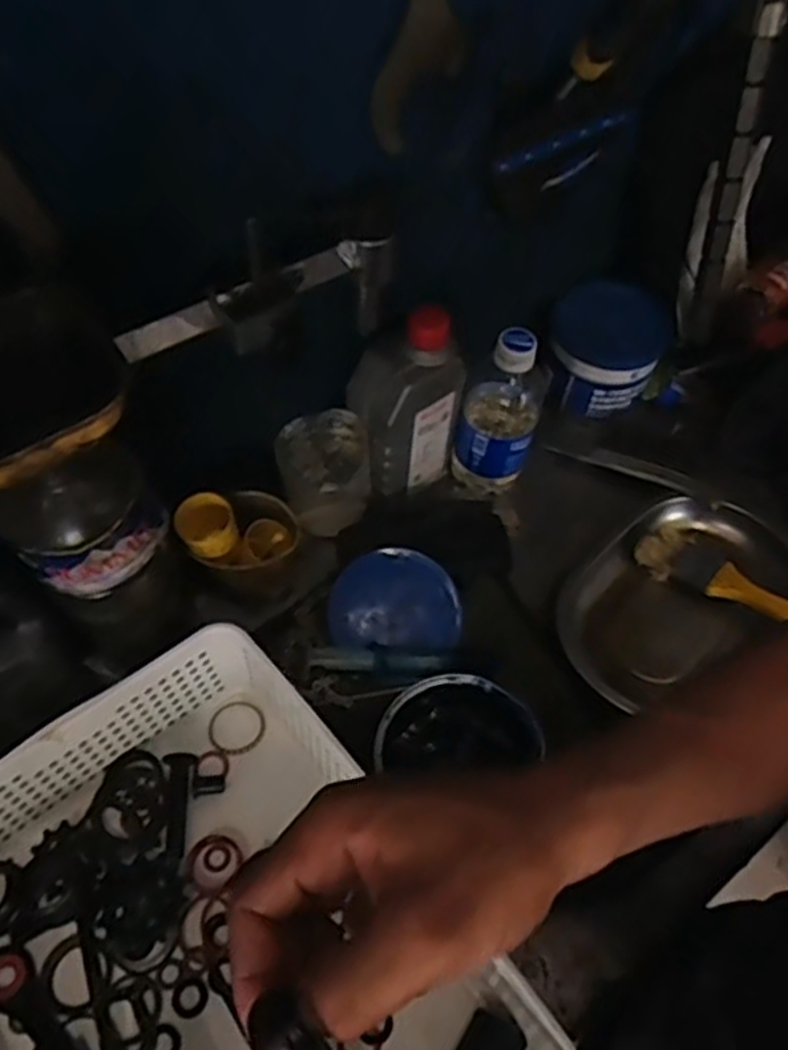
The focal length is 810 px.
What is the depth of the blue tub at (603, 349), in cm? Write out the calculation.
Edge pixels: (606, 280), (606, 416)
Real size ≈ 12.2 cm
Size in pixels = 416 - 280 = 136 px
Distance = focal length · real size / size in pixels = 810 · 12.2 / 136 = 72.7 cm
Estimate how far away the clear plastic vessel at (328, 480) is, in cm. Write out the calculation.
Edge pixels: (325, 410), (325, 537)
Real size ≈ 10.0 cm
Size in pixels = 537 - 410 = 127 px
Distance = focal length · real size / size in pixels = 810 · 10.0 / 127 = 63.8 cm
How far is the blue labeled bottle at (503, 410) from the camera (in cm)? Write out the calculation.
Edge pixels: (523, 327), (477, 491)
Real size ≈ 13.8 cm
Size in pixels = √((523 - 477)² + (491 - 327)²) = 170 px
Distance = focal length · real size / size in pixels = 810 · 13.8 / 170 = 65.8 cm
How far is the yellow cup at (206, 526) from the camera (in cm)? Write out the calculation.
Edge pixels: (206, 492), (206, 560)
Real size ≈ 4.7 cm
Size in pixels = 560 - 492 = 68 px
Distance = focal length · real size / size in pixels = 810 · 4.7 / 68 = 56.0 cm
